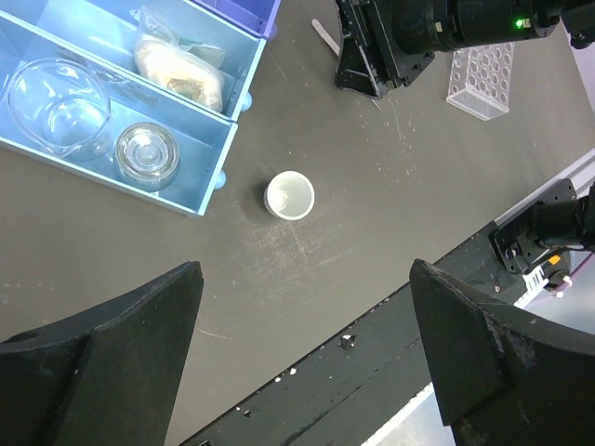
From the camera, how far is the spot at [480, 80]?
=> 459 millimeters
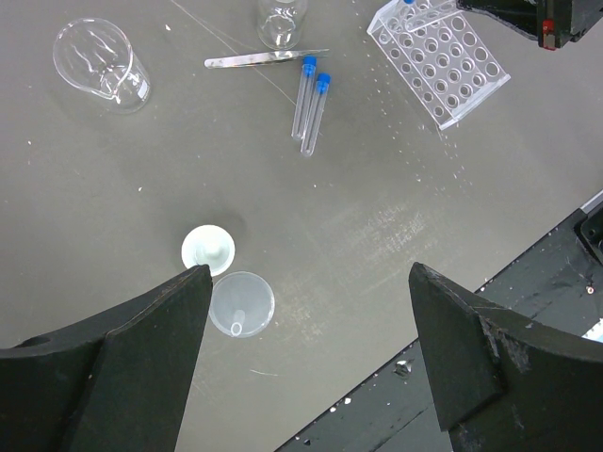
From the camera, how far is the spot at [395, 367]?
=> 379 millimeters
